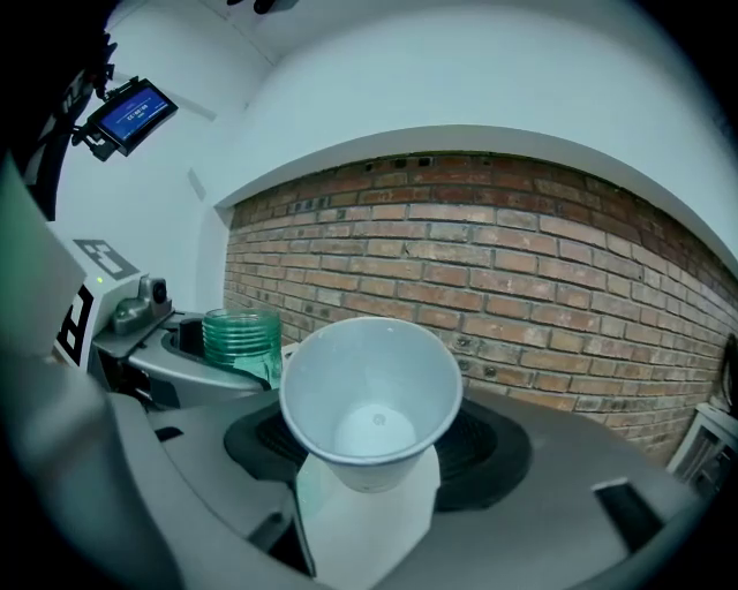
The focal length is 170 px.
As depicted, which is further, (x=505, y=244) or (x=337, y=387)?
(x=505, y=244)

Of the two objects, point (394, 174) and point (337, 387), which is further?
point (394, 174)

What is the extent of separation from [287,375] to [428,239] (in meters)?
0.48

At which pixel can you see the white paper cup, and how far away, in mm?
(370, 403), 92 mm

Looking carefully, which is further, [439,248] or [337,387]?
[439,248]

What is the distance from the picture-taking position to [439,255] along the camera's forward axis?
44.3cm

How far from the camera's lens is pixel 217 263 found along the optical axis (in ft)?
3.09

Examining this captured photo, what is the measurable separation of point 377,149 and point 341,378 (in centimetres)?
58.6

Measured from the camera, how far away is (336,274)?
58.3 cm

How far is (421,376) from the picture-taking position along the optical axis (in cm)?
8.4

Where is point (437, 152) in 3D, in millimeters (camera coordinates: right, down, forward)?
(200, -450, 416)

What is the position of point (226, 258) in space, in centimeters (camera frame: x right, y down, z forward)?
(-101.5, -28.6, 98.4)

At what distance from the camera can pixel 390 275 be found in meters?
0.50

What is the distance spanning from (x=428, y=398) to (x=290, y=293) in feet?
2.35

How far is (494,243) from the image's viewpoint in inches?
15.12

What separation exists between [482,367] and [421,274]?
30.4 cm

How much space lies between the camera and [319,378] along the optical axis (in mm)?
80

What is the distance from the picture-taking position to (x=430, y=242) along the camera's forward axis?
1.481ft
